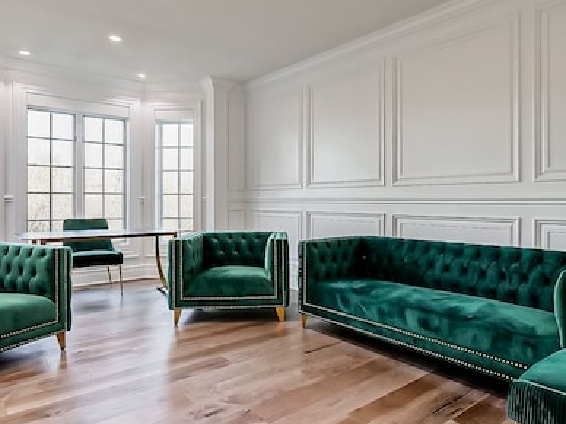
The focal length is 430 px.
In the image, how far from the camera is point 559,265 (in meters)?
2.61

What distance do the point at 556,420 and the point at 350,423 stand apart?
102cm

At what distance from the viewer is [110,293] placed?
5237mm

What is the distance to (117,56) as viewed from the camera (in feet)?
16.4

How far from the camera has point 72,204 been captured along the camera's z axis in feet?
19.0

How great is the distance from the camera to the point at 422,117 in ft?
12.3

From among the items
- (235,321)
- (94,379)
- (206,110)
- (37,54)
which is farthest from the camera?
(206,110)

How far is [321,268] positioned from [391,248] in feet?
2.09

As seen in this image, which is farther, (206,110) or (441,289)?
(206,110)

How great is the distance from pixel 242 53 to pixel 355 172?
1.81m

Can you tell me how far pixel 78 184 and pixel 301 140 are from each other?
2.95 metres

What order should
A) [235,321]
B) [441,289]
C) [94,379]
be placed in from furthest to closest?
1. [235,321]
2. [441,289]
3. [94,379]

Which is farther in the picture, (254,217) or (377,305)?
(254,217)

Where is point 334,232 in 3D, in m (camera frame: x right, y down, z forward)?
(0.58, 0.22, 4.71)

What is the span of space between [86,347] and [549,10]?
4.07m

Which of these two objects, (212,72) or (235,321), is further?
(212,72)

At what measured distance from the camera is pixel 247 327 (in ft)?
12.4

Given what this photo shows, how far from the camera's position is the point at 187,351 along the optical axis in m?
3.18

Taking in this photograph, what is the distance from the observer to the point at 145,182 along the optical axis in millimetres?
6206

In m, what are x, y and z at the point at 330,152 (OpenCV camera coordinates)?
(0.54, -0.66, 4.72)

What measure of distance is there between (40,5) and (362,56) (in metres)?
2.85

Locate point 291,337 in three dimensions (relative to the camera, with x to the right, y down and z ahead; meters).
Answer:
(0.08, 0.99, 3.46)

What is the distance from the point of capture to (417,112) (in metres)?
3.77
